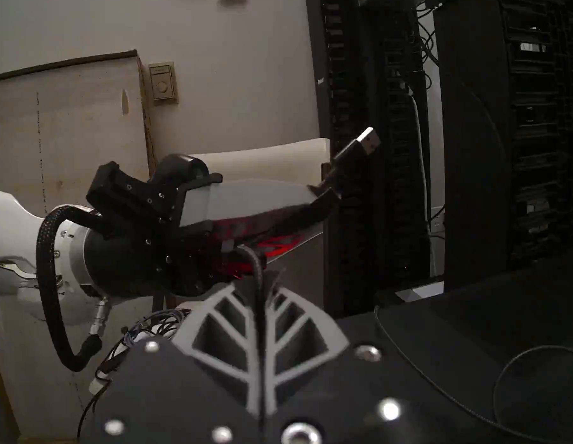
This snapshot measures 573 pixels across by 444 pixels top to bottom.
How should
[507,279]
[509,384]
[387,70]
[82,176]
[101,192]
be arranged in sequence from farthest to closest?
[387,70]
[82,176]
[507,279]
[509,384]
[101,192]

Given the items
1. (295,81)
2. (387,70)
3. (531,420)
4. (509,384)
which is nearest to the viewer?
(531,420)

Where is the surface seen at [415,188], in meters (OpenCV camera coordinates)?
(0.467, -0.117, 1.118)

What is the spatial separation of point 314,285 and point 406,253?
365mm

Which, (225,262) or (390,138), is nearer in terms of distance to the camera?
(225,262)

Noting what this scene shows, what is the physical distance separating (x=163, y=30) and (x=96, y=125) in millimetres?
397

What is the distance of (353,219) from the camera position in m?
1.103

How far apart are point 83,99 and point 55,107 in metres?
0.097

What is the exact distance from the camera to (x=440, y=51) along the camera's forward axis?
1.543ft

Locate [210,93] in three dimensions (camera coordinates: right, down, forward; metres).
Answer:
(-0.257, -0.443, 1.007)

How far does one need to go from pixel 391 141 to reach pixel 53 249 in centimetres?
106.1

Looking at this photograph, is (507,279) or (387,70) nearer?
(507,279)

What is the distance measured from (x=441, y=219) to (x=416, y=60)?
0.624m

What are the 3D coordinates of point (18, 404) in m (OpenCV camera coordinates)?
(-0.890, 0.638, 0.823)

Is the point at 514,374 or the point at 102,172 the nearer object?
the point at 102,172

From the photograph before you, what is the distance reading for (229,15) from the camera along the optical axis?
963 millimetres

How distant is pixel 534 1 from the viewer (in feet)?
1.147

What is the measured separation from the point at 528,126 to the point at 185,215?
471 mm

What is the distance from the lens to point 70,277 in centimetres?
20.9

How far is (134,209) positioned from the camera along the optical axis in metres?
0.160

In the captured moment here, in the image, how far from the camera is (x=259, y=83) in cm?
103.8

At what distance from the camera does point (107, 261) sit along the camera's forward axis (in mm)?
193

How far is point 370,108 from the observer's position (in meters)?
0.992
